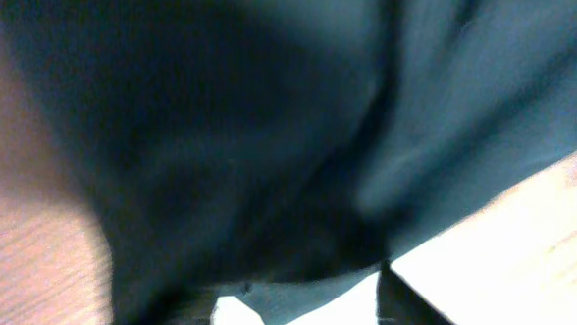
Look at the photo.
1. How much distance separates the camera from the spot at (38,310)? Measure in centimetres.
12.5 cm
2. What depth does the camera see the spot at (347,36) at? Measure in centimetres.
12.0 cm
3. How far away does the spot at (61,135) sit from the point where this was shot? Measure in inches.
4.4 in
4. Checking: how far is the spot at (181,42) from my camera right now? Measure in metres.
0.109 m
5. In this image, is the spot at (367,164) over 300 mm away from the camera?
no
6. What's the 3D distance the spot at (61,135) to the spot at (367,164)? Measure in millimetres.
116 mm
